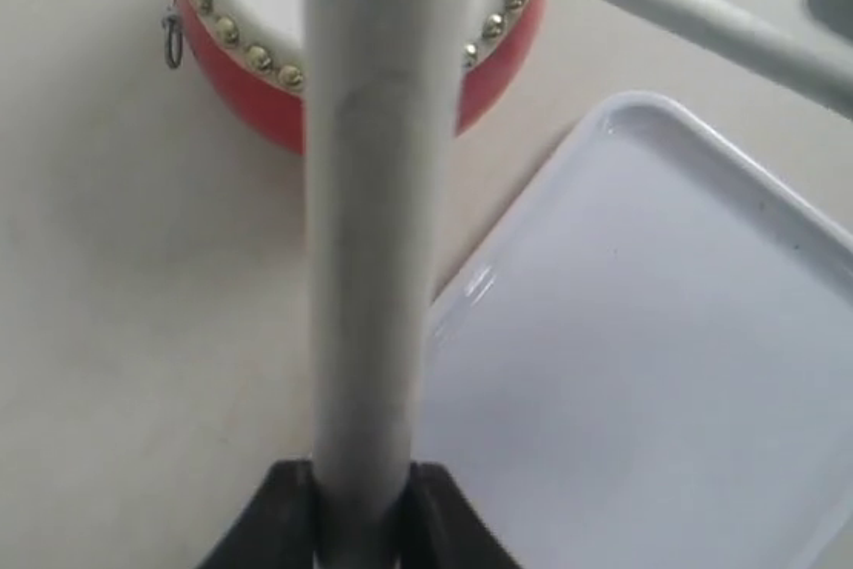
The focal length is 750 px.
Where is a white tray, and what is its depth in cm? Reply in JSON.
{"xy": [640, 388], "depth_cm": 34.1}
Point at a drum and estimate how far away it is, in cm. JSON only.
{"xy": [243, 26], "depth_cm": 22.4}
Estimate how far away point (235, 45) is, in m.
0.227
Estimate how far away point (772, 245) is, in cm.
34.2
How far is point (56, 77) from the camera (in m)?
0.347
